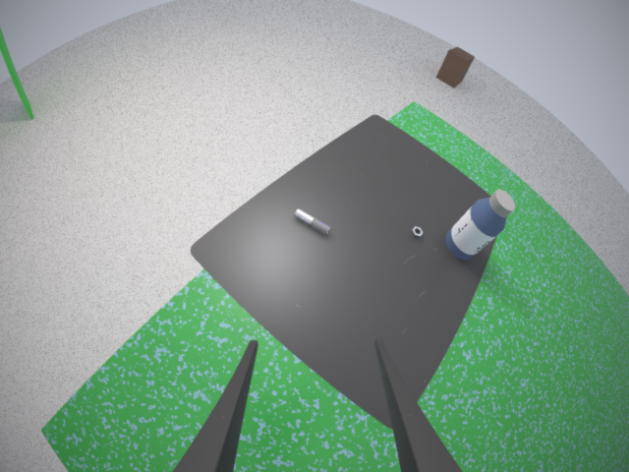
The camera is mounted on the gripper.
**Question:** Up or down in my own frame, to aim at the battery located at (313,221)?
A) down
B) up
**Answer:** B

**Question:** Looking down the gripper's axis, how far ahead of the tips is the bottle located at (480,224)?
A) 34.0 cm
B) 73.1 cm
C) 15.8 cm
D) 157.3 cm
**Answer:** C

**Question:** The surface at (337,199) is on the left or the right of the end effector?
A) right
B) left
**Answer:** A

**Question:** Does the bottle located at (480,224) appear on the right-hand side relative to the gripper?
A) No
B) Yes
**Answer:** B

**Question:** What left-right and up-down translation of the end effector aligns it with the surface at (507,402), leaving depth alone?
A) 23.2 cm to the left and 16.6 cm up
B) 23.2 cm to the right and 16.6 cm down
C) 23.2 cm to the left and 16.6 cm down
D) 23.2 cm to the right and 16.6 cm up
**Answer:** B

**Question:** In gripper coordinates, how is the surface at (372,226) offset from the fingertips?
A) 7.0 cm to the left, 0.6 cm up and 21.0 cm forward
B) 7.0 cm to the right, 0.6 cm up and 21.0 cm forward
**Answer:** B

